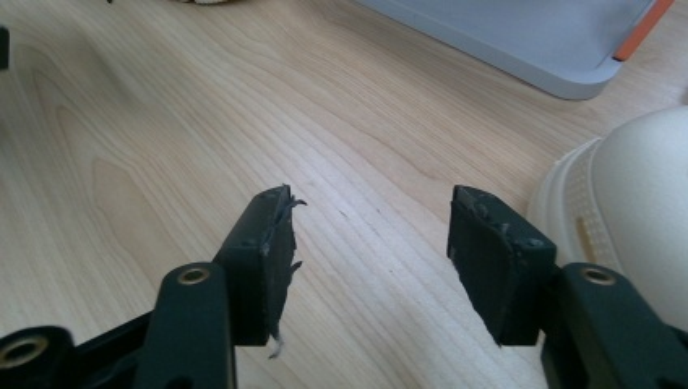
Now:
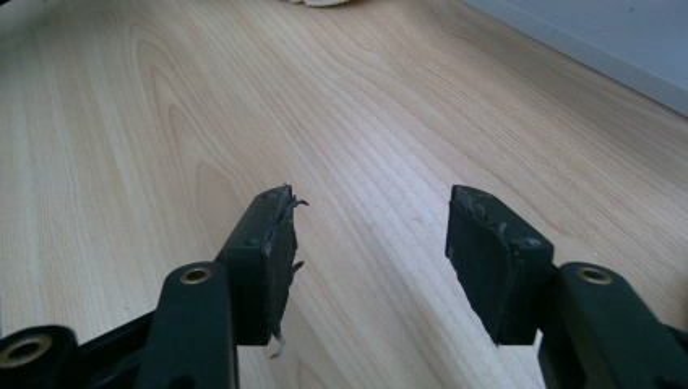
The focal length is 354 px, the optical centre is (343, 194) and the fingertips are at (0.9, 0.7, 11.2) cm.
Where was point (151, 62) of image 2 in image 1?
[33, 65]
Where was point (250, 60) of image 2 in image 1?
[142, 57]
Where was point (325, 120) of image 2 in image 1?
[221, 107]
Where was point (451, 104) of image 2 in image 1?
[335, 82]
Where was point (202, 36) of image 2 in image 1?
[88, 37]
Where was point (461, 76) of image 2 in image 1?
[342, 58]
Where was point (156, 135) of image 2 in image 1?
[43, 137]
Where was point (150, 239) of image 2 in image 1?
[43, 239]
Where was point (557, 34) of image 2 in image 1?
[418, 18]
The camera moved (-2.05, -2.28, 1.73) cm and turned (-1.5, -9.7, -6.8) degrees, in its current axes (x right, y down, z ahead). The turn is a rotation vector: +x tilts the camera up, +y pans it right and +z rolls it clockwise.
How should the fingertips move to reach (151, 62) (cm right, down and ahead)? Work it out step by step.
Match in image 1: (33, 65)
Lens distortion: small
With the camera's turn undone = (33, 65) rotated by (1.5, 9.7, 6.8) degrees = (139, 41)
Shift in y = 41 − 62 = -21 px
Pixels from centre = 41 − 194 = -153 px
Depth = (focal length × move down − pixels from centre × move ahead) ÷ shift = (354 × (-2.28) − (-153) × 1.73) ÷ (-21) = (-807.12 − (-264.69)) ÷ (-21) = -542.43 ÷ (-21) = 25.8 cm
Right of the camera = (x − centre x) × depth ÷ focal length = (151 − 343) × 25.8 ÷ 354 = -14.0 cm
Down from the camera = (y − centre y) × depth ÷ focal length = (62 − 194) × 25.8 ÷ 354 = -9.6 cm
Offset = (right, down, depth) − fingertips = (-14.0, -9.6, 25.8) − (0.9, 0.7, 11.2) = (-14.9, -10.3, 14.6) cm
Between the fingers? no
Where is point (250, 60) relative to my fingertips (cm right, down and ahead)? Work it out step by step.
Match in image 1: (142, 57)
Lens distortion: small
With the camera's turn undone = (142, 57) rotated by (1.5, 9.7, 6.8) degrees = (230, 38)
Shift in y = 38 − 60 = -22 px
Pixels from centre = 38 − 194 = -156 px
Depth = (focal length × move down − pixels from centre × move ahead) ÷ shift = (354 × (-2.28) − (-156) × 1.73) ÷ (-22) = (-807.12 − (-269.88)) ÷ (-22) = -537.24 ÷ (-22) = 24.4 cm
Right of the camera = (x − centre x) × depth ÷ focal length = (250 − 343) × 24.4 ÷ 354 = -6.4 cm
Down from the camera = (y − centre y) × depth ÷ focal length = (60 − 194) × 24.4 ÷ 354 = -9.2 cm
Offset = (right, down, depth) − fingertips = (-6.4, -9.2, 24.4) − (0.9, 0.7, 11.2) = (-7.3, -9.9, 13.2) cm
Between the fingers? no
